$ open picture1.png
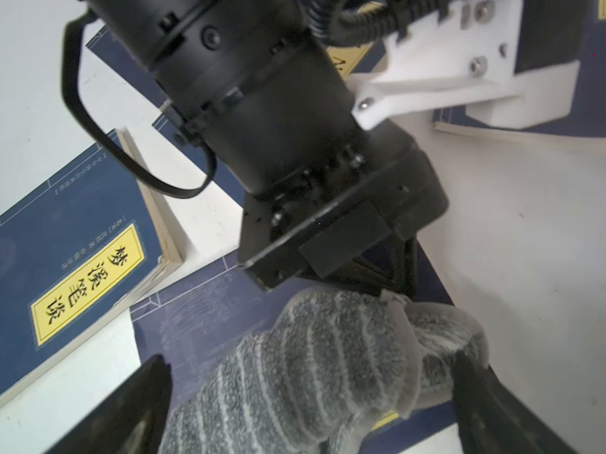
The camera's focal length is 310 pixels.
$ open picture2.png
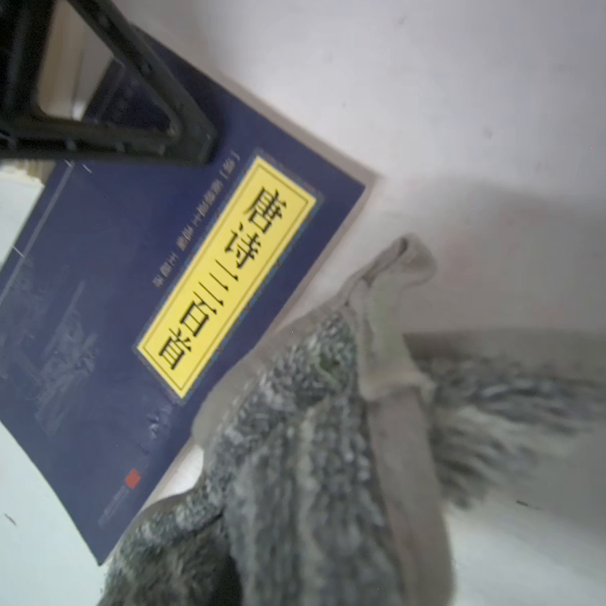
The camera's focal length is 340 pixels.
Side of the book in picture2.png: left.
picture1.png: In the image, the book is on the left.
